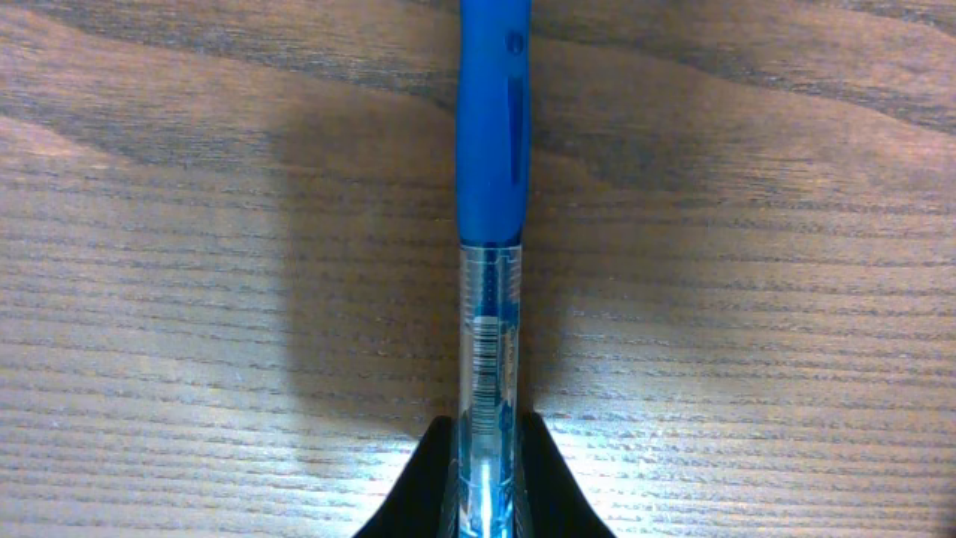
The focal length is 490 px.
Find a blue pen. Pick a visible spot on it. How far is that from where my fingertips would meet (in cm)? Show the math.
Where the fingertips would meet: at (476, 441), depth: about 9.5 cm
Blue pen: at (493, 139), depth: about 7.6 cm
Ahead = object depth - fingertip depth = 7.6 - 9.5 = -1.9 cm
Right of the fingertips: about 0.3 cm
Down from the fingertips: about -5.4 cm
Straight-line distance = sqrt(ahead^2 + right^2 + down^2) = sqrt((-1.9)^2 + 0.3^2 + (-5.4)^2) = 5.7 cm
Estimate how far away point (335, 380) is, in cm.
9.6
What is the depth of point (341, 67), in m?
0.08
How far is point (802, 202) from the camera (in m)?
0.09
